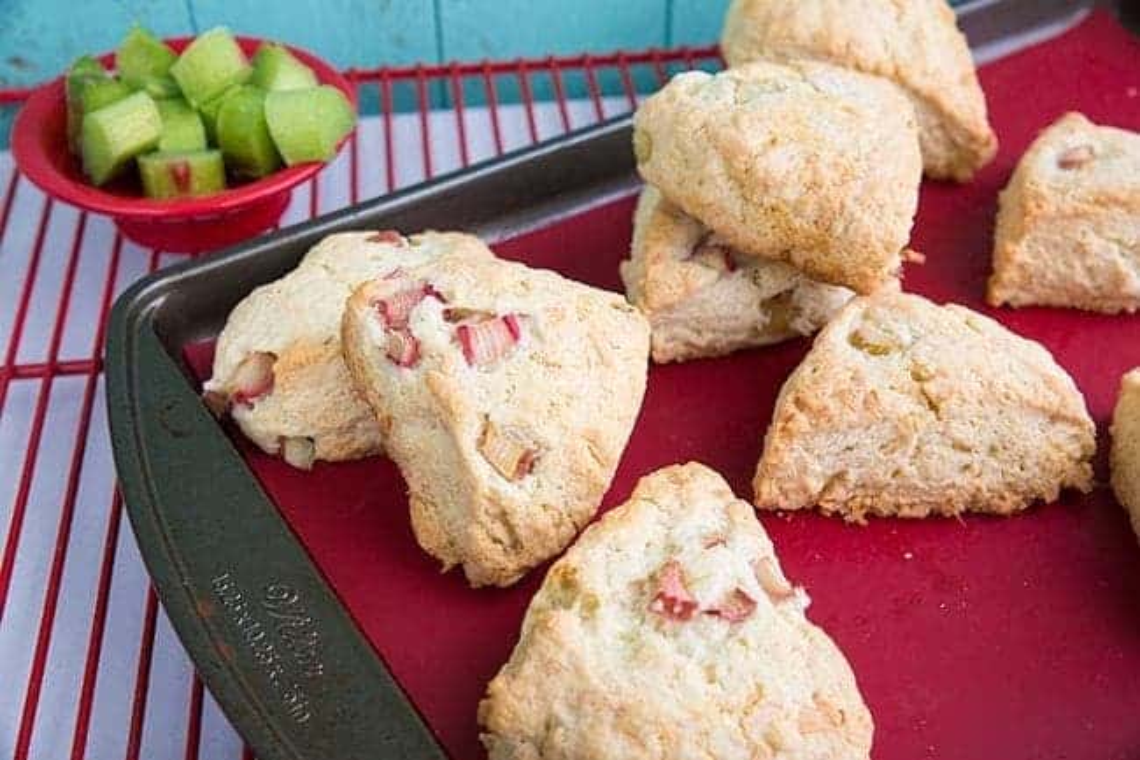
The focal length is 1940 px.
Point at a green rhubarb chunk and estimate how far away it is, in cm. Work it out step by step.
Position in the image: (118, 136)
Edges: (85, 172), (153, 99)
Span in the image = √((153 - 85)² + (172 - 99)²) = 100 px
True span ≈ 2.9 cm
Depth = focal length × true span / span in the image = 1940 × 2.9 / 100 = 56.3 cm
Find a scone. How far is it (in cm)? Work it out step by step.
Position in the image: (923, 418)
Edges: (772, 422), (1088, 415)
Span in the image = √((1088 - 772)² + (422 - 415)²) = 316 px
True span ≈ 7.6 cm
Depth = focal length × true span / span in the image = 1940 × 7.6 / 316 = 46.7 cm
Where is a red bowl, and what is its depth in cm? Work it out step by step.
Position in the image: (156, 213)
Edges: (16, 160), (318, 171)
Span in the image = √((318 - 16)² + (171 - 160)²) = 302 px
True span ≈ 8.9 cm
Depth = focal length × true span / span in the image = 1940 × 8.9 / 302 = 57.2 cm
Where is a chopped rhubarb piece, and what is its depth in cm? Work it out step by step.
Position in the image: (404, 304)
Edges: (381, 316), (434, 288)
Span in the image = √((434 - 381)² + (316 - 288)²) = 60 px
True span ≈ 1.4 cm
Depth = focal length × true span / span in the image = 1940 × 1.4 / 60 = 45.3 cm
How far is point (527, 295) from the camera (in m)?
0.462
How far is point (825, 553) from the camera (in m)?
0.464
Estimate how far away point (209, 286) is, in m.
0.509
